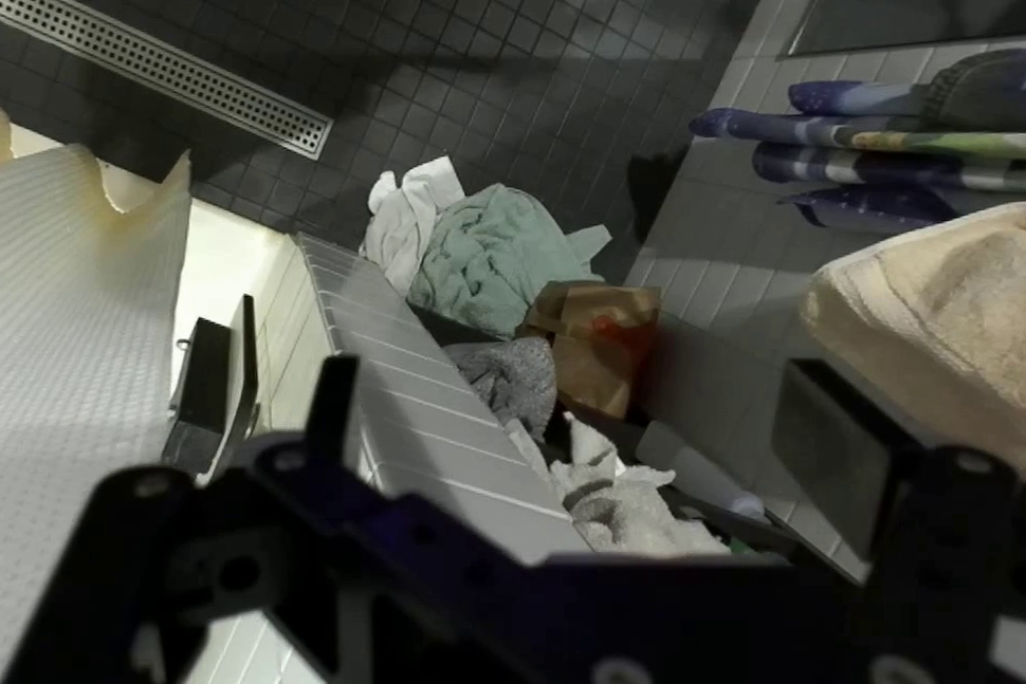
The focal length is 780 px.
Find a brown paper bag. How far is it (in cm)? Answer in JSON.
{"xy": [597, 339], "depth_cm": 113.9}
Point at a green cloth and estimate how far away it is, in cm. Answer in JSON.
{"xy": [497, 253], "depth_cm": 131.0}
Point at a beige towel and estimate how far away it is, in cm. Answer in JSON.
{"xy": [978, 318], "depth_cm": 52.2}
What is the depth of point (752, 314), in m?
1.083
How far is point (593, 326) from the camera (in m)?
1.137
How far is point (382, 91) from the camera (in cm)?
126.5
